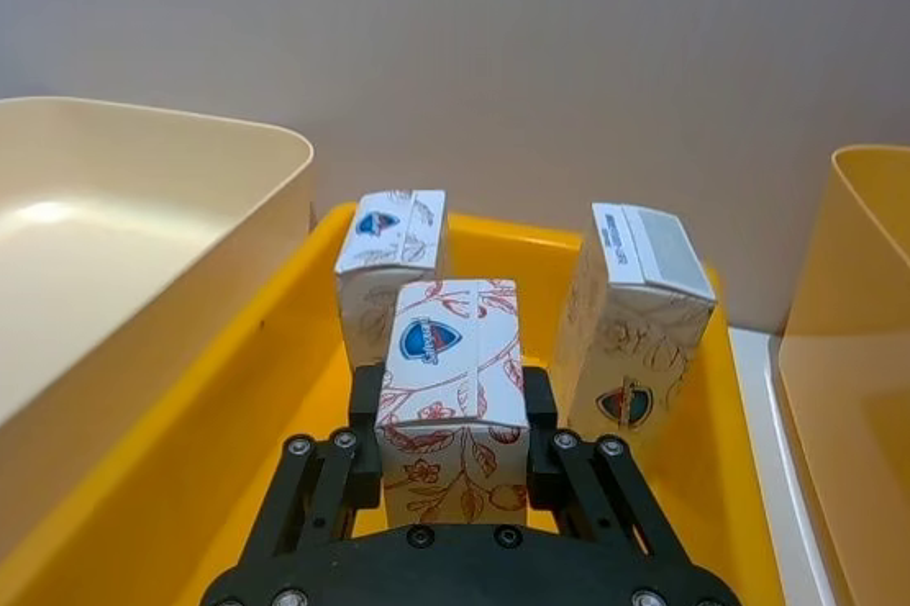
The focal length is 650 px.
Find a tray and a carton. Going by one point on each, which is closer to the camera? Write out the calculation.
Tray: at (107, 580), depth ≈ 17.5 cm
Carton: at (450, 425), depth ≈ 14.9 cm
Comparison: 14.9 < 17.5
Closer to the camera: carton
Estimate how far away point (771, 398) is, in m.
0.320
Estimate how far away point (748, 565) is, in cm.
15.8
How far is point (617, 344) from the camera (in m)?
0.219
